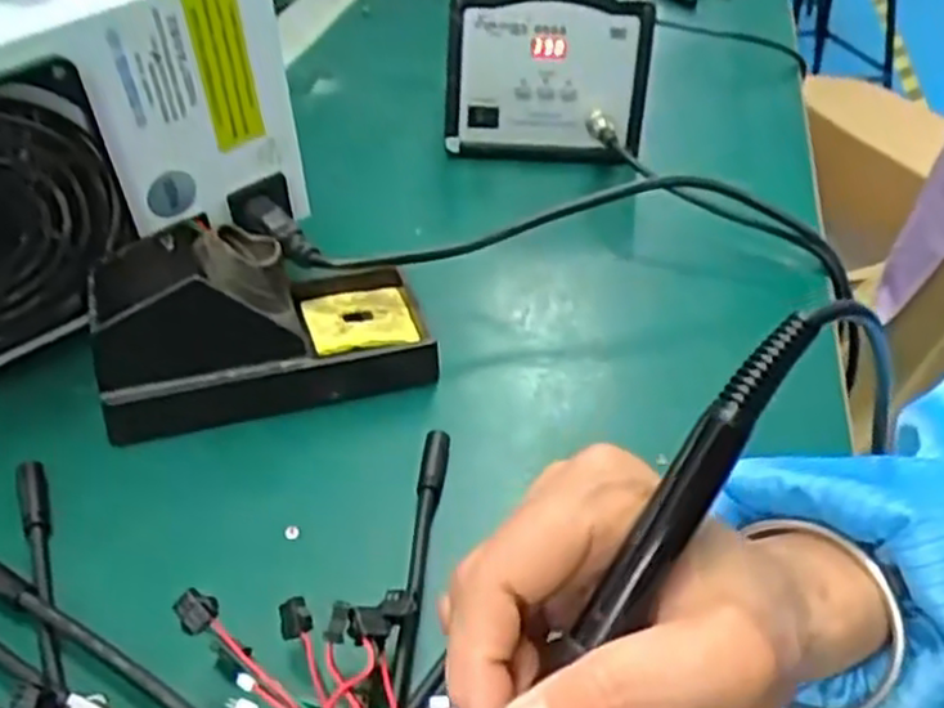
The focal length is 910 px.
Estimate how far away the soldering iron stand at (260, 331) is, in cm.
41.8
